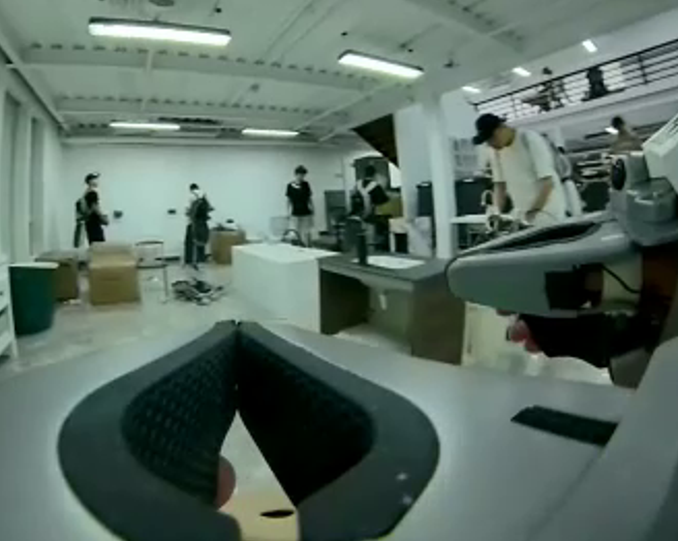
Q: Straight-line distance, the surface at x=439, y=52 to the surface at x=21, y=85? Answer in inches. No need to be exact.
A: About 207 in
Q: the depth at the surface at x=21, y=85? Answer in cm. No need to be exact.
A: About 184 cm
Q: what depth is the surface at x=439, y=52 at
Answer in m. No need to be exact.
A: About 3.42 m
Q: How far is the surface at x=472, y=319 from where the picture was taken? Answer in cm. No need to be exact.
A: About 231 cm
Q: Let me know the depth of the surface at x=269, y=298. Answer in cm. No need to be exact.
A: About 338 cm
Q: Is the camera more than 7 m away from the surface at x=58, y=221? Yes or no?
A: No
